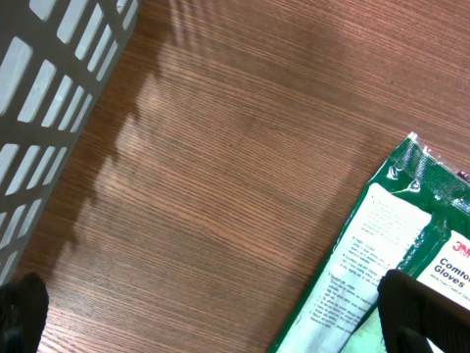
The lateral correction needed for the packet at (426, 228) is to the right.
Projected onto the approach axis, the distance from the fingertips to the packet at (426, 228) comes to 13 cm.
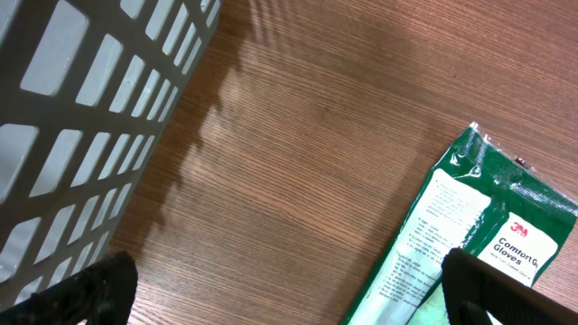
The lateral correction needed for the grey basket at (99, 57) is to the left.
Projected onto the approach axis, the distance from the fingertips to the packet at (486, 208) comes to 13 cm.
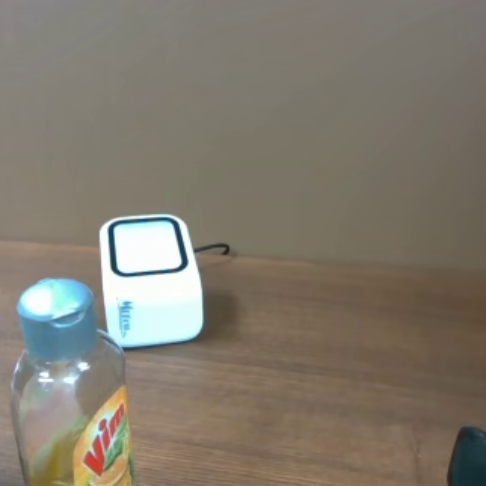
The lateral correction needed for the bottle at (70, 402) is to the left.
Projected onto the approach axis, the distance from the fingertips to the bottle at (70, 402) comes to 9 cm.
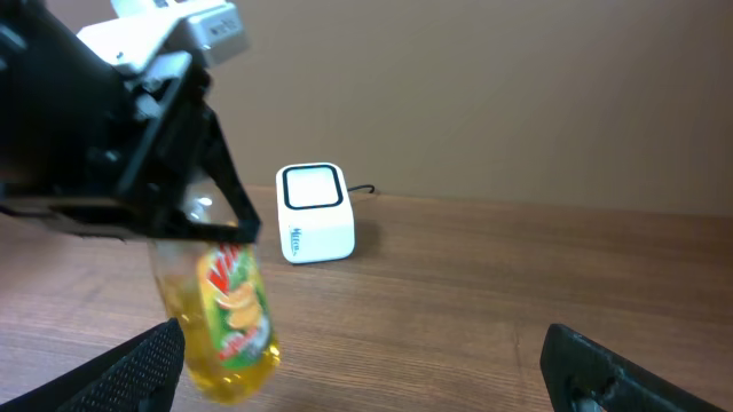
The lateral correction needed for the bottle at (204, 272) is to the left.
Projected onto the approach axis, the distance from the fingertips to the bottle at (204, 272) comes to 8 cm.
